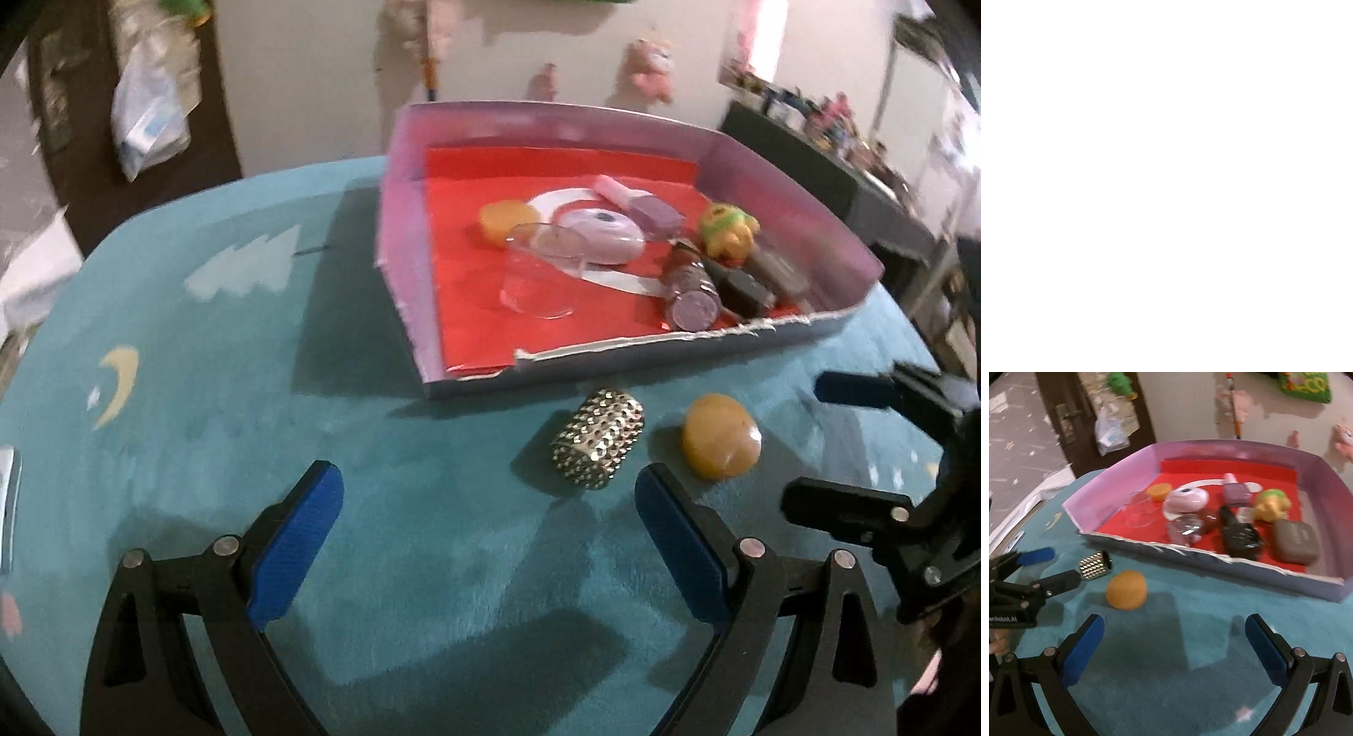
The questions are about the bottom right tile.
The yellow-green toy at [1272, 506] and the point at [1176, 668]: which one is nearer to the camera? -> The point at [1176, 668]
From where the camera stands, is the silver perforated cylinder at [1095, 567] or the shallow box at [1106, 495] closer? -> The silver perforated cylinder
depth check: the point at [1294, 631] vs the point at [1186, 475], which is farther -> The point at [1186, 475]
